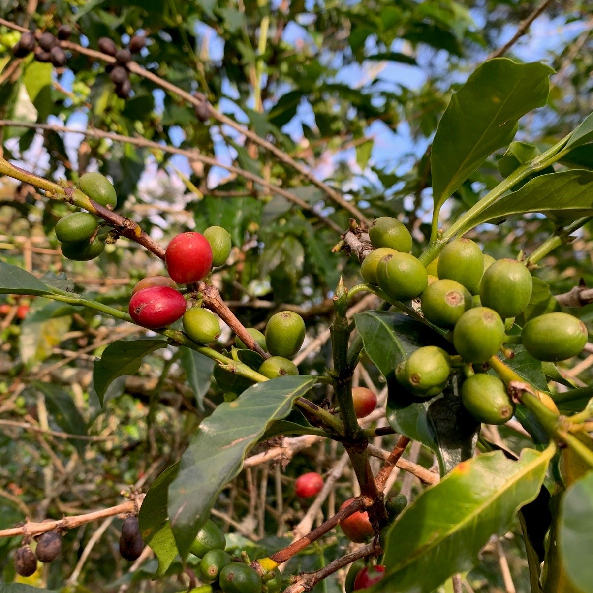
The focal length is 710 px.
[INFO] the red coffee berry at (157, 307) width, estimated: 0.01 m
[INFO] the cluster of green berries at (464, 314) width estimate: 0.05 m
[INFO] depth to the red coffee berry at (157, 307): 0.18 m
